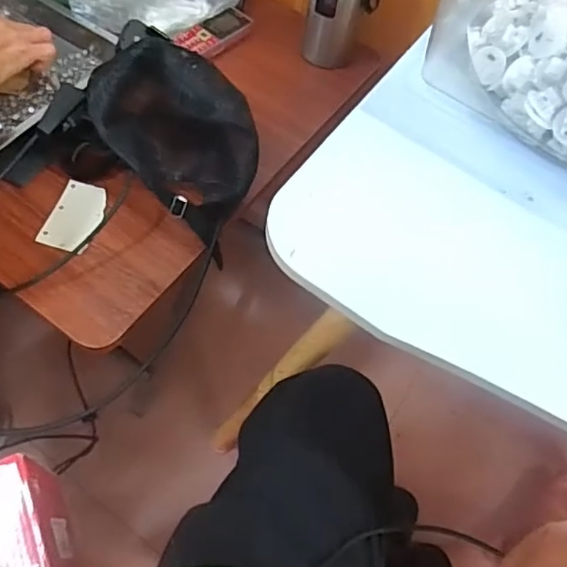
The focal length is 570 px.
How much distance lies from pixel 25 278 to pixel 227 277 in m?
0.503

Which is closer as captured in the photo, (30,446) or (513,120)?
(513,120)

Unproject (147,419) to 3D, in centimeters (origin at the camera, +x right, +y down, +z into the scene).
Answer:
(-24.3, 23.9, 101.8)

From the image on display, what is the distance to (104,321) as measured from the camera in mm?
552

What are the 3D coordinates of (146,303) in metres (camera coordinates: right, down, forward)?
(-0.138, 0.020, 0.566)

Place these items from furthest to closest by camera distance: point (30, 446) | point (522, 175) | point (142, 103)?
1. point (30, 446)
2. point (142, 103)
3. point (522, 175)

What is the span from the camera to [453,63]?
50.5 cm

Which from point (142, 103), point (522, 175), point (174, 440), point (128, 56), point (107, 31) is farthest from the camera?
point (174, 440)

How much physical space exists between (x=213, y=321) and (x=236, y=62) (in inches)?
18.93

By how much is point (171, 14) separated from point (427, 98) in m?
0.428

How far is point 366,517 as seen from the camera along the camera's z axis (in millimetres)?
526

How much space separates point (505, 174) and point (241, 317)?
0.667m

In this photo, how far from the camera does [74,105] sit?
590 mm

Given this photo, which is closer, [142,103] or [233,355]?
[142,103]

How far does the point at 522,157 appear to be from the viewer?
47.1cm

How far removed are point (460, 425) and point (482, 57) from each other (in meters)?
0.756

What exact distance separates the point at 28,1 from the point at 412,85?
1.982 feet

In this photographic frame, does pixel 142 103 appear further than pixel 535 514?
No

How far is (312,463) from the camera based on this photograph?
54.3 cm

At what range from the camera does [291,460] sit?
0.539 m

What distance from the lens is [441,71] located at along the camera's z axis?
1.653 ft

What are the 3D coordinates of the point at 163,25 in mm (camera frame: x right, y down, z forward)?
(-164, -353, 746)

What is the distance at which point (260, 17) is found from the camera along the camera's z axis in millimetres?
786
